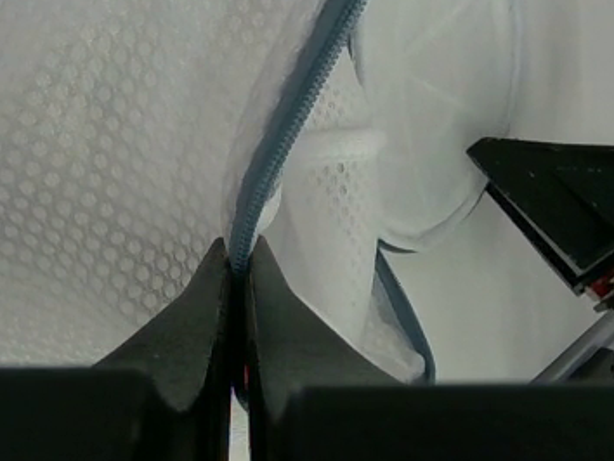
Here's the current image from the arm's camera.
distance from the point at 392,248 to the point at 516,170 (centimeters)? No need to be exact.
7 centimeters
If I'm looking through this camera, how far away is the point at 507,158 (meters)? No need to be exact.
0.33 meters
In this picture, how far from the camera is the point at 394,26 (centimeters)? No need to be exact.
31 centimeters
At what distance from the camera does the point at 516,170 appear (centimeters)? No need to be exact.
33 centimeters
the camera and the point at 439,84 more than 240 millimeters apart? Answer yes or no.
yes
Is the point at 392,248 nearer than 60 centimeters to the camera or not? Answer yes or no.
yes
